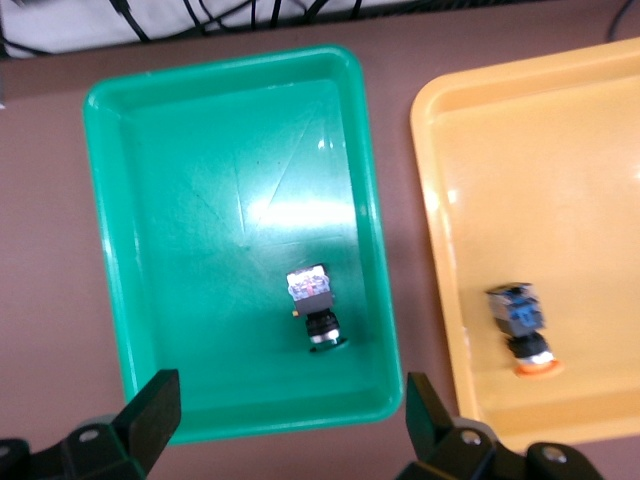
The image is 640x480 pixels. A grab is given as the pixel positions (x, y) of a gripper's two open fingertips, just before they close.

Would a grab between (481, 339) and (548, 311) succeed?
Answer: Yes

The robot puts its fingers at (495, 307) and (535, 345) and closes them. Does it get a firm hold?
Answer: No

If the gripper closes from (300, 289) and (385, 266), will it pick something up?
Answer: No

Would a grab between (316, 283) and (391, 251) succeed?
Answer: No

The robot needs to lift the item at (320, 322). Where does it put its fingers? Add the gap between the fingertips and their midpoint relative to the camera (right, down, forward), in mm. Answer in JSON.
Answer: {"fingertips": [[286, 316], [346, 298]], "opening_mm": 59, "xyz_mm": [-6, 61, 358]}

